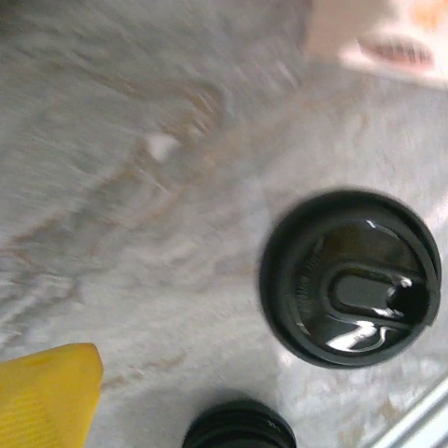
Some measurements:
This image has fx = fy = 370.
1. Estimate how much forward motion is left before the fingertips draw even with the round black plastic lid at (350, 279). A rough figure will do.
Roughly 7 cm.
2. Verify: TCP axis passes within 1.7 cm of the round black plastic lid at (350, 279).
nope
